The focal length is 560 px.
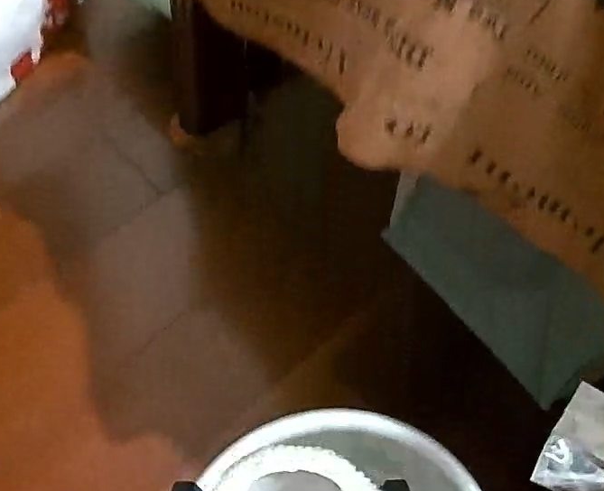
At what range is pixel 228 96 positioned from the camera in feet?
1.976

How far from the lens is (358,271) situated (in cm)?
54.6

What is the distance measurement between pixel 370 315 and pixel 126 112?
14.41 inches

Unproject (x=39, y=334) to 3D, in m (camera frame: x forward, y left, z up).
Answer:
(0.476, 0.247, -0.075)

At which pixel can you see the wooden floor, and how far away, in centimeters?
[2, 318], 47.9 centimeters

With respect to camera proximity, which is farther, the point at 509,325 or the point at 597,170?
the point at 509,325

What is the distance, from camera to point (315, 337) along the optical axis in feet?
1.658

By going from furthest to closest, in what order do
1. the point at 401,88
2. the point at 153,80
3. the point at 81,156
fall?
1. the point at 153,80
2. the point at 81,156
3. the point at 401,88

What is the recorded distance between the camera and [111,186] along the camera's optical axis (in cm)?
56.7

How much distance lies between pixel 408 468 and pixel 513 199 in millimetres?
167

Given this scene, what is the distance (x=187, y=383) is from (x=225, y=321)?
6.8 cm

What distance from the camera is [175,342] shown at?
488 millimetres

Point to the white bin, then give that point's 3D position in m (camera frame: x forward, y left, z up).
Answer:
(459, 489), at (0.277, -0.089, -0.132)

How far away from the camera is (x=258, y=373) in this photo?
482 millimetres

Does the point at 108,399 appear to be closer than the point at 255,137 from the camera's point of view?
Yes

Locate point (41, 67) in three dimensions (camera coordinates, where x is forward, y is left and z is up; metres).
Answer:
(0.655, 0.337, 0.252)

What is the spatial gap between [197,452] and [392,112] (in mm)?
349

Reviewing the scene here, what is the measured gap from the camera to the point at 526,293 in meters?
0.454

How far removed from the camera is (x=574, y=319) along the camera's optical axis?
42.7 cm
